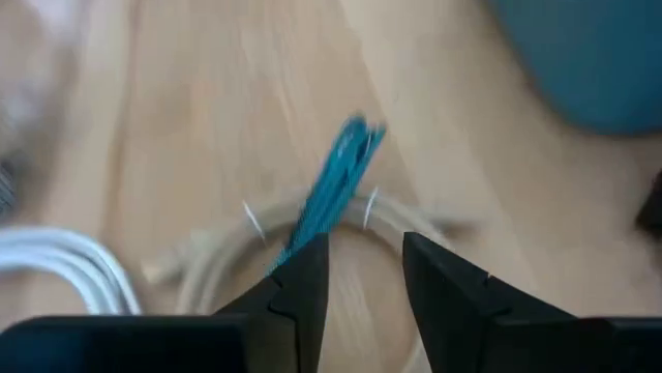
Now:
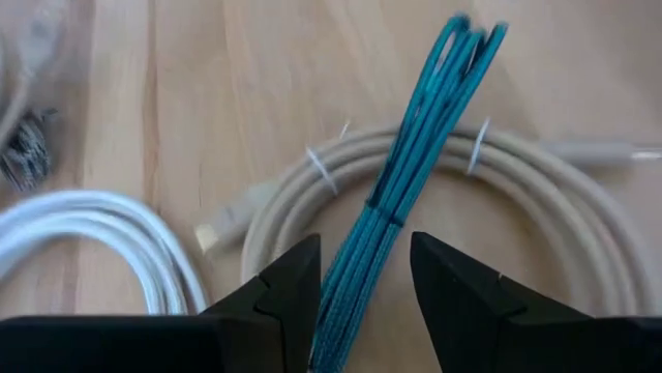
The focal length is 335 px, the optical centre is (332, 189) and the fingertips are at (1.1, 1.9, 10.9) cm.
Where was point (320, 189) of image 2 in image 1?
[250, 235]
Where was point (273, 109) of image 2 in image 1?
[221, 169]
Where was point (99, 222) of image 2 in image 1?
[59, 257]
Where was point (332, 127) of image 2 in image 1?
[267, 186]
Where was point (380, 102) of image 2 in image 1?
[305, 167]
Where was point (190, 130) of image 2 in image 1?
[150, 182]
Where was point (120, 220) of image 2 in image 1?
[78, 255]
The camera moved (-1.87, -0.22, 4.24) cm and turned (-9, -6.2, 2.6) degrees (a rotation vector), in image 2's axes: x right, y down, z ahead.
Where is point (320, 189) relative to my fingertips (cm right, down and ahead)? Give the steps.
Same point in image 1: (250, 235)
Lens distortion: small
With the camera's turn undone = (250, 235) rotated by (9, 6.2, -2.6) degrees = (289, 184)
Parallax in x = 289 − 320 = -31 px
Pixels from centre = 289 − 332 = -43 px
Depth = (focal length × move right − pixels from centre × move ahead) ÷ parallax = (335 × (-1.87) − (-43) × 4.24) ÷ (-31) = (-626.45 − (-182.32)) ÷ (-31) = -444.13 ÷ (-31) = 14.3 cm
Right of the camera = (x − centre x) × depth ÷ focal length = (320 − 332) × 14.3 ÷ 335 = -0.5 cm
Down from the camera = (y − centre y) × depth ÷ focal length = (189 − 189) × 14.3 ÷ 335 = 0.0 cm
Offset = (right, down, depth) − fingertips = (-0.5, 0.0, 14.3) − (1.1, 1.9, 10.9) = (-1.6, -1.9, 3.4) cm
Is that point where the fingertips would close? no
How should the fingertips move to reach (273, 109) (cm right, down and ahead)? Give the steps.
Same point in image 1: (221, 169)
Lens distortion: small
With the camera's turn undone = (221, 169) rotated by (9, 6.2, -2.6) degrees = (256, 121)
Parallax in x = 256 − 273 = -17 px
Pixels from centre = 256 − 332 = -76 px
Depth = (focal length × move right − pixels from centre × move ahead) ÷ parallax = (335 × (-1.87) − (-76) × 4.24) ÷ (-17) = (-626.45 − (-322.24)) ÷ (-17) = -304.21 ÷ (-17) = 17.9 cm
Right of the camera = (x − centre x) × depth ÷ focal length = (273 − 332) × 17.9 ÷ 335 = -3.2 cm
Down from the camera = (y − centre y) × depth ÷ focal length = (109 − 189) × 17.9 ÷ 335 = -4.3 cm
Offset = (right, down, depth) − fingertips = (-3.2, -4.3, 17.9) − (1.1, 1.9, 10.9) = (-4.3, -6.2, 7.0) cm
Is that point where the fingertips would close? no
